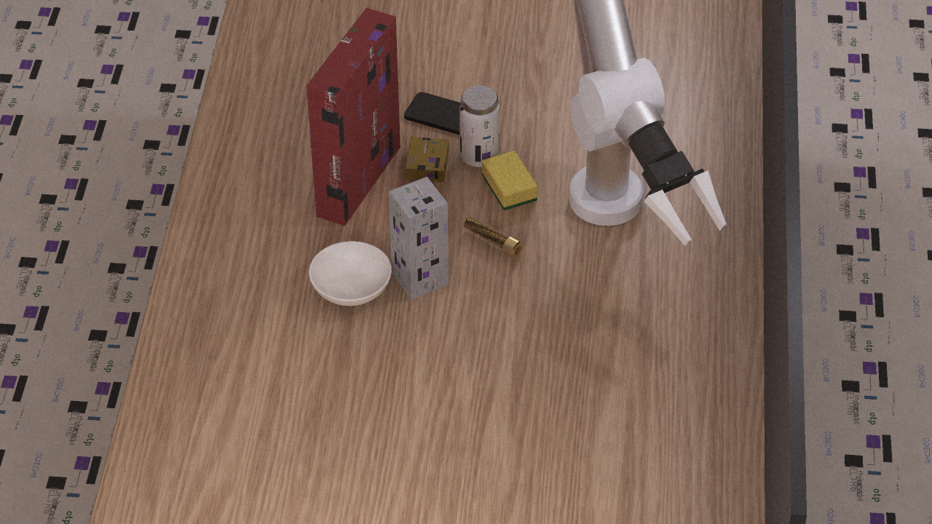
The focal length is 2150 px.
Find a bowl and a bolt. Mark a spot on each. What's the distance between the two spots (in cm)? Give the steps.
Bowl: pixel (350, 273), depth: about 343.7 cm
Bolt: pixel (495, 237), depth: about 346.6 cm
Offset across the image: about 23.9 cm
Depth offset = 346.6 - 343.7 = 2.9 cm
Straight-line distance = sqrt(offset across the image^2 + depth offset^2) = sqrt(23.9^2 + 2.9^2) = 24.1 cm
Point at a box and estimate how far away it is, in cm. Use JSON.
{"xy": [354, 116], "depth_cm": 340.3}
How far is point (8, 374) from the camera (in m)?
4.302
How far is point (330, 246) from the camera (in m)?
3.429
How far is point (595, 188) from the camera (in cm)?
349.4
